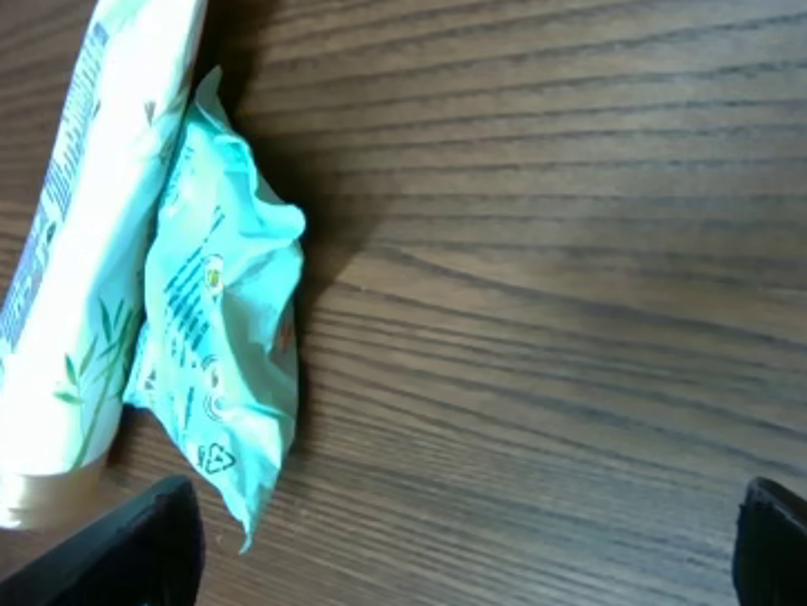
<question>To come in line with the gripper, should the gold cap at (10, 500) be moved right or left in this photo?</question>
<answer>right</answer>
<question>Someone wants to drag the teal packet to the gold cap at (10, 500). Do they drag it right or left in the picture?</question>
<answer>left</answer>
<question>From the viewpoint of the camera, is the white tube to the right or left of the teal packet?</question>
<answer>left</answer>
<question>Picture-wise, does getting the teal packet to the gold cap at (10, 500) require moving it down or up?</question>
<answer>down</answer>
